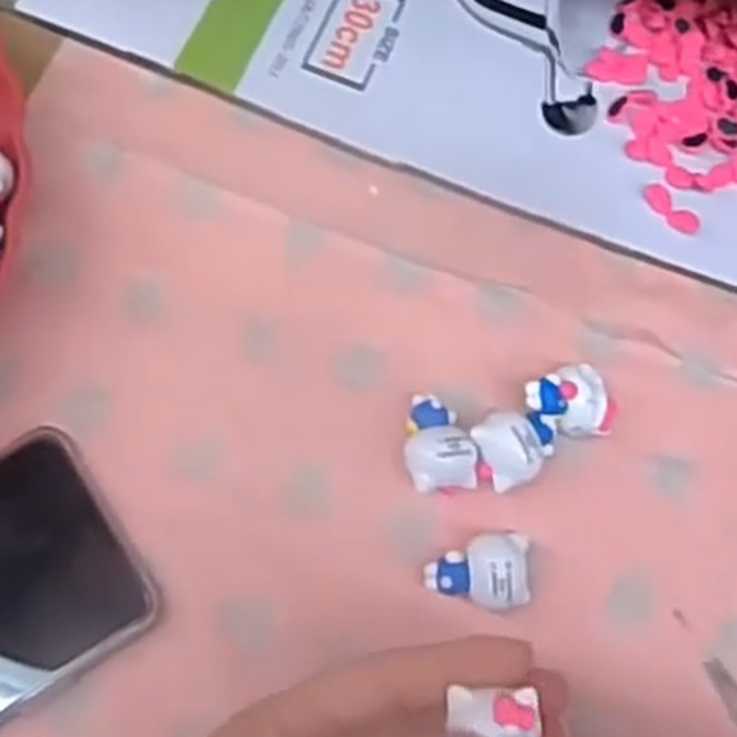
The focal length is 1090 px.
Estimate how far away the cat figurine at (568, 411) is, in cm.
39.7
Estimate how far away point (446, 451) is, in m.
0.373
